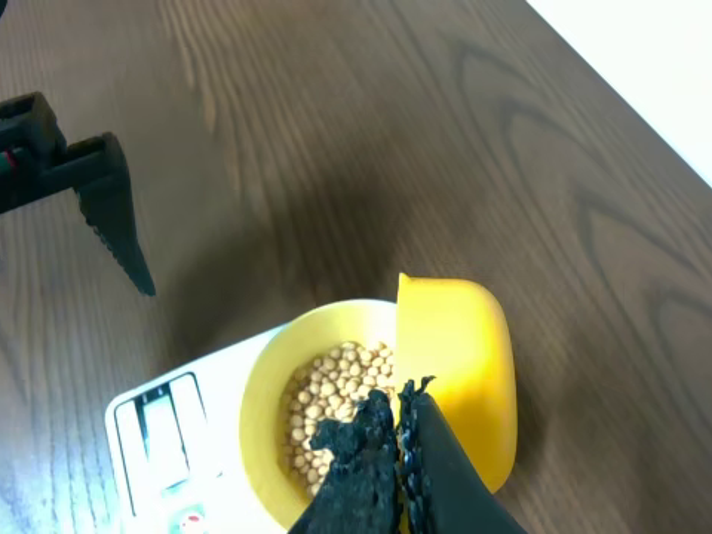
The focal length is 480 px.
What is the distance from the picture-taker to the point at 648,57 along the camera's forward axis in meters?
0.386

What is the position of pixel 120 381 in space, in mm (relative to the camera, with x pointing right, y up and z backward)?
(-159, -78, -335)

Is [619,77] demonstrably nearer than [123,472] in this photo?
No

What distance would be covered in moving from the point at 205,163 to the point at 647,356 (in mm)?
373

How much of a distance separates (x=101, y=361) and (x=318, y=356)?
0.169 m

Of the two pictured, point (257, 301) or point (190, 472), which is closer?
point (190, 472)

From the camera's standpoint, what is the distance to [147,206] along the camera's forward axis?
398 mm

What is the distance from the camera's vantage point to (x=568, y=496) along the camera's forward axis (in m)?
0.286

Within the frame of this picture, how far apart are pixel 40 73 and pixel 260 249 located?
303 mm

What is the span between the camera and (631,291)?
0.343m

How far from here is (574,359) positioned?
322mm

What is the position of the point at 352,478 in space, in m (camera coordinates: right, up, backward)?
(0.000, -0.030, -0.069)

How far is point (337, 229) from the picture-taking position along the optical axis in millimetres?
379

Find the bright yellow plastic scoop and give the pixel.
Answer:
[462,371]

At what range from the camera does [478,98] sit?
434 mm

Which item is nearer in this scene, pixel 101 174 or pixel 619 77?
pixel 101 174

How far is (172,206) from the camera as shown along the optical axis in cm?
39.6

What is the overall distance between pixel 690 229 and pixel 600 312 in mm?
111
